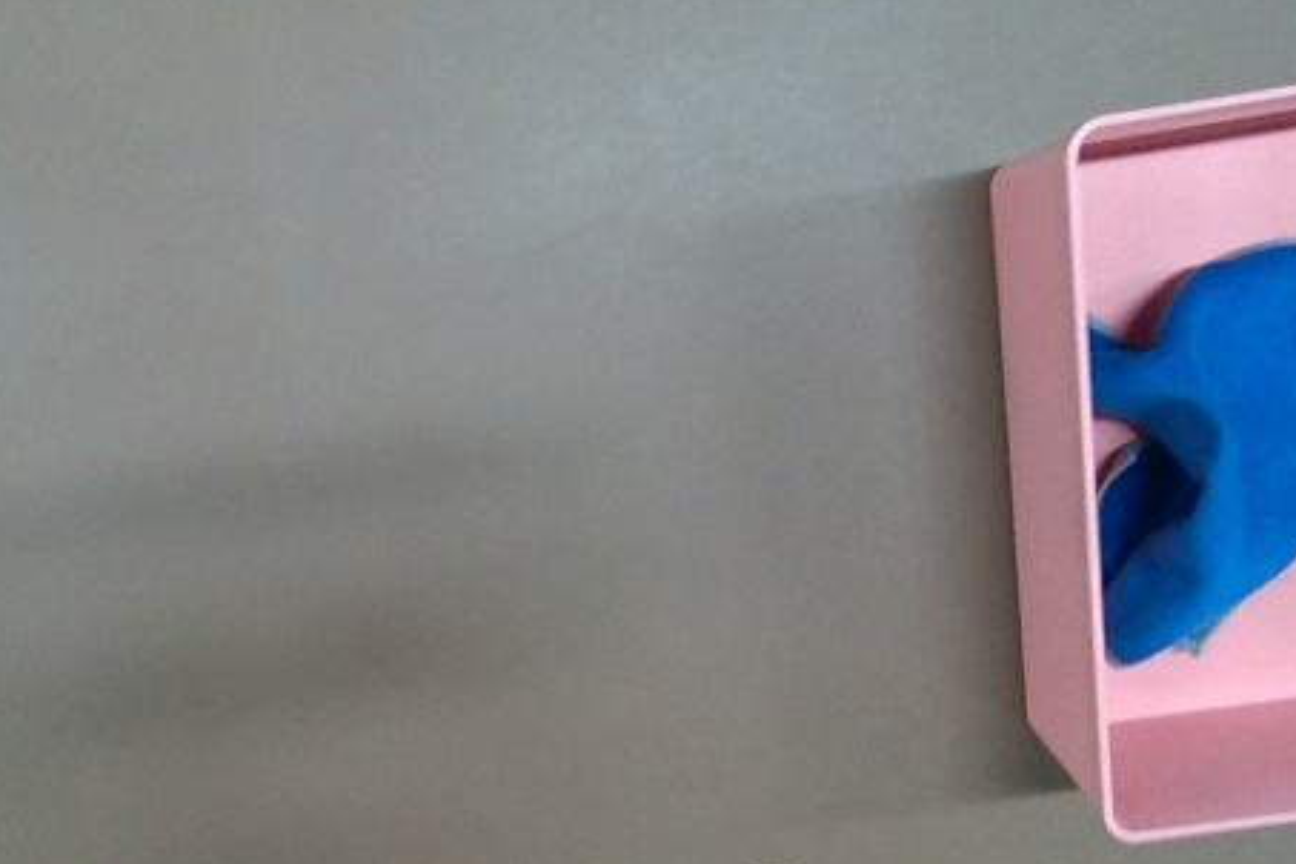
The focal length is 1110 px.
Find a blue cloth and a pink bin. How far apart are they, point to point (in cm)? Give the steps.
Blue cloth: pixel (1260, 401), depth ≈ 52.6 cm
Pink bin: pixel (1277, 725), depth ≈ 57.4 cm
Offset across the image ≈ 17.1 cm
Depth offset = 57.4 - 52.6 = 4.8 cm
Distance = √(offset across the image² + depth offset²) = √(17.1² + 4.8²) = 17.8 cm
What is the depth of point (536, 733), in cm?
61.1
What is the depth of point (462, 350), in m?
0.570
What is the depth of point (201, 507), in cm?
59.1
